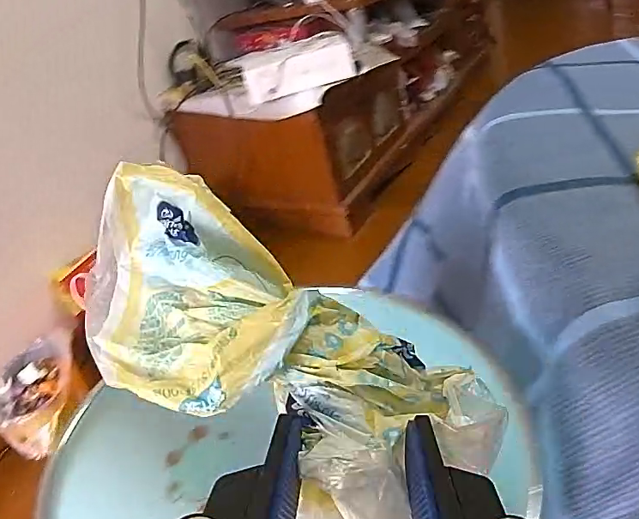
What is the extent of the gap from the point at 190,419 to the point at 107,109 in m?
1.16

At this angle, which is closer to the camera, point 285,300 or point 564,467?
point 285,300

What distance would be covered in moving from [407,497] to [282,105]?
3.707 ft

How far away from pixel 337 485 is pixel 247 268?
2.44 inches

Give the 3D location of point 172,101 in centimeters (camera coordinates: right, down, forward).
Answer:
(-40.0, -43.1, 136.1)

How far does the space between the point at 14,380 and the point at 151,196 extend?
105.9cm

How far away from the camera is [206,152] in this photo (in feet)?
4.60

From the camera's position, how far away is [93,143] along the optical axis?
1.23 m

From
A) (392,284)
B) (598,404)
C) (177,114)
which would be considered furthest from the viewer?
(177,114)

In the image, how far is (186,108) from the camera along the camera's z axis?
1.33 metres

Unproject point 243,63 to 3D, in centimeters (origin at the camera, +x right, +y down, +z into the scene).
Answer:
(-18.5, -46.9, 119.6)

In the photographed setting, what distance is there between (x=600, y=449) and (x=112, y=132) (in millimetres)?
1337

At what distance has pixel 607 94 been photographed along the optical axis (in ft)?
1.24

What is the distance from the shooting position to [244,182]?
1410mm

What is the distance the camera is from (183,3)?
1376 mm

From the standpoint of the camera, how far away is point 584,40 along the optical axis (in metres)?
2.43

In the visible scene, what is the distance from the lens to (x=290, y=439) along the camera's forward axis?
0.11 m

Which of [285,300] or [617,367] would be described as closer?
[285,300]

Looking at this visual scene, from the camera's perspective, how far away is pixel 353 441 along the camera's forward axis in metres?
0.12

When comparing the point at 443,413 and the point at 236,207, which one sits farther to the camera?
the point at 236,207

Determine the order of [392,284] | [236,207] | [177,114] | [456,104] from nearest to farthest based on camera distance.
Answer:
[392,284] → [177,114] → [236,207] → [456,104]

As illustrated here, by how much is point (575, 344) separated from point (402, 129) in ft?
4.65

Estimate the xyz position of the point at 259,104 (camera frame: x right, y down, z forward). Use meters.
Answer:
(-0.141, -0.361, 1.191)
